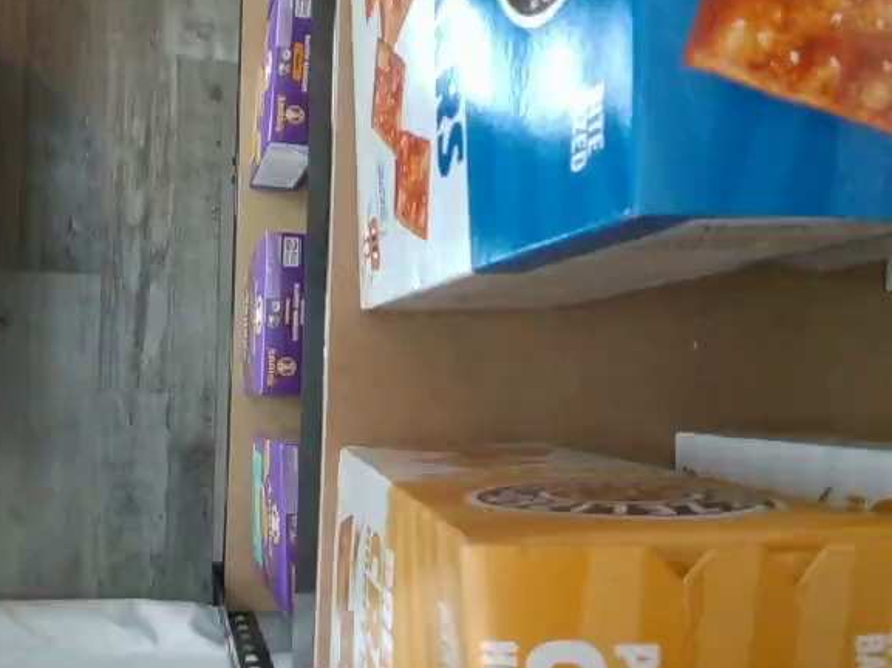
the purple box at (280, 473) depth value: 0.786 m
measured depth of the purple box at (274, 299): 0.783 m
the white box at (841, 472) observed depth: 0.270 m
